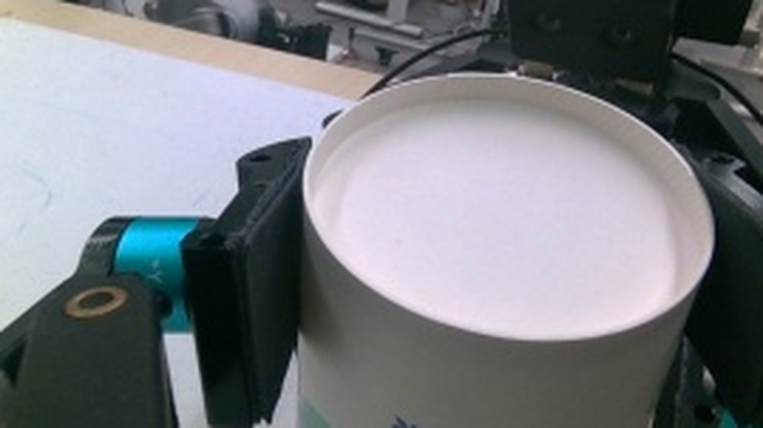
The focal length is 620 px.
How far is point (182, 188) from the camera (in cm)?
35.2
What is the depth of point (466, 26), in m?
2.92
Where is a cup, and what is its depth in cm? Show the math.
Position in the image: (509, 228)
Edges: (303, 292), (688, 307)
Span in pixels = √((688 - 303)² + (307 - 292)²) = 385 px
Actual span ≈ 4.9 cm
Distance from the camera = focal length · actual span / span in pixels = 620 · 4.9 / 385 = 7.9 cm
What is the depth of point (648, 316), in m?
0.07
